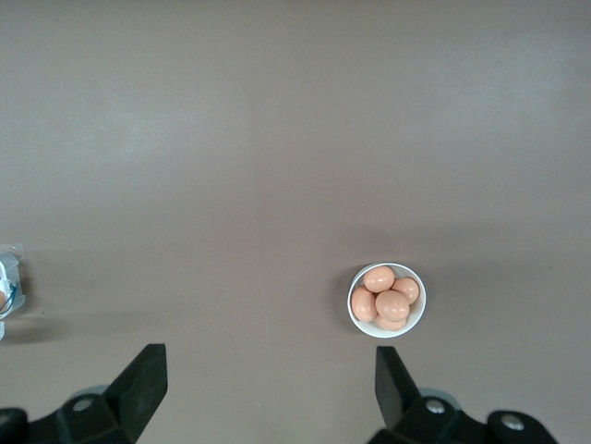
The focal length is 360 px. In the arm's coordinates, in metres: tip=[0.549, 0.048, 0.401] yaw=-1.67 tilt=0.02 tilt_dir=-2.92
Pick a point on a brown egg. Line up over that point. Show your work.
Brown egg: at (392, 305)
Going straight down, the gripper lands at: (286, 226)
Error right in the picture ≈ 0.151 m
Error up in the picture ≈ -0.107 m
Picture right, in the arm's axes = (cos(yaw), sin(yaw)) = (cos(-1.67), sin(-1.67)) = (-0.099, -0.995)
Picture up, in the arm's axes = (-sin(yaw), cos(yaw)) = (0.995, -0.099)
Move = error right × picture right + error up × picture up = 0.151 × (-0.099, -0.995) + (-0.107) × (0.995, -0.099) = (-0.121, -0.140) m
Target = tip + move = (0.549, 0.048) + (-0.121, -0.140) = (0.428, -0.092) m
Length of the move = √((-0.121)² + (-0.140)²) = 0.185 m
Lined up already (within 0.02 m)? 0.185 ≥ 0.02, so no
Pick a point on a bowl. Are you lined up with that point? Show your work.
Bowl: at (370, 328)
Going straight down, the gripper lands at: (286, 226)
Error right in the picture ≈ 0.126 m
Error up in the picture ≈ -0.155 m
Picture right, in the arm's axes = (cos(yaw), sin(yaw)) = (cos(-1.67), sin(-1.67)) = (-0.099, -0.995)
Picture up, in the arm's axes = (-sin(yaw), cos(yaw)) = (0.995, -0.099)
Move = error right × picture right + error up × picture up = 0.126 × (-0.099, -0.995) + (-0.155) × (0.995, -0.099) = (-0.167, -0.110) m
Target = tip + move = (0.549, 0.048) + (-0.167, -0.110) = (0.382, -0.062) m
Length of the move = √((-0.167)² + (-0.110)²) = 0.200 m
Lined up (within 0.02 m)? 0.200 ≥ 0.02, so no
